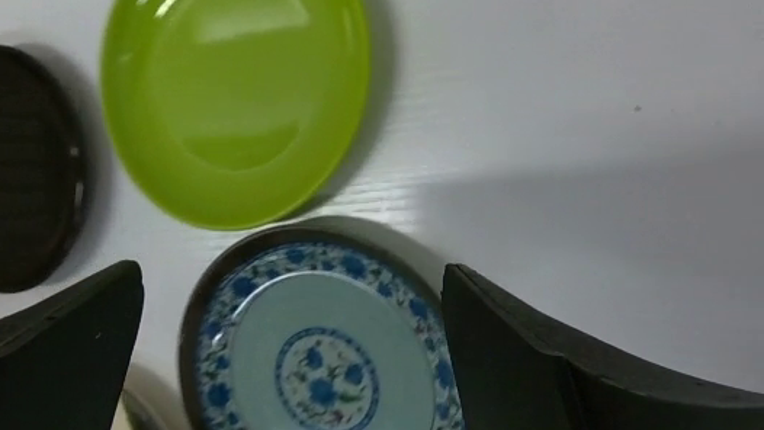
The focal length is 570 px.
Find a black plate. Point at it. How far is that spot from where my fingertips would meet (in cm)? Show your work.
Where the fingertips would meet: pixel (289, 275), depth ≈ 14.9 cm
Black plate: pixel (3, 154), depth ≈ 35.5 cm
Forward = object depth - fingertip depth = 35.5 - 14.9 = 20.6 cm
Right of the fingertips ≈ -18.7 cm
Down from the fingertips ≈ -4.9 cm
Distance = √(forward² + right² + down²) = √(20.6² + (-18.7)² + (-4.9)²) = 28.2 cm
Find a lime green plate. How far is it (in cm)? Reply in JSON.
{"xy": [236, 47], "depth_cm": 27.8}
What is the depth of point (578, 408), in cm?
7.1
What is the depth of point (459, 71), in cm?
23.5
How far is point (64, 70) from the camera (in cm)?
33.6
